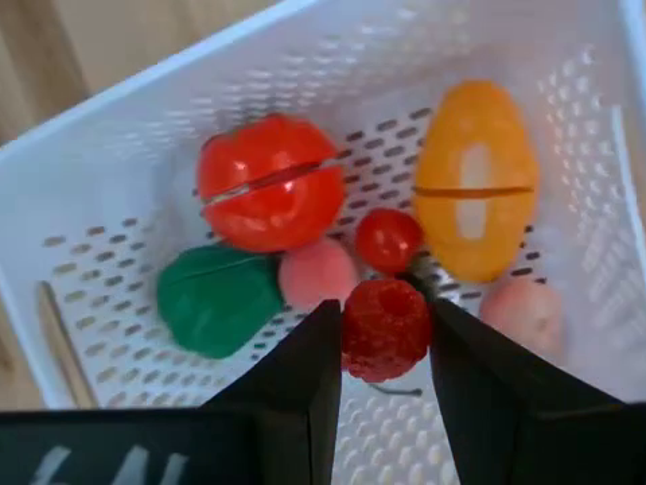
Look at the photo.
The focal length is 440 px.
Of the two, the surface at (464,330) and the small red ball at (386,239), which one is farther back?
the small red ball at (386,239)
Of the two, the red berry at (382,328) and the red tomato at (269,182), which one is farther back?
the red tomato
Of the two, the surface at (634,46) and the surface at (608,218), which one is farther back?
the surface at (608,218)
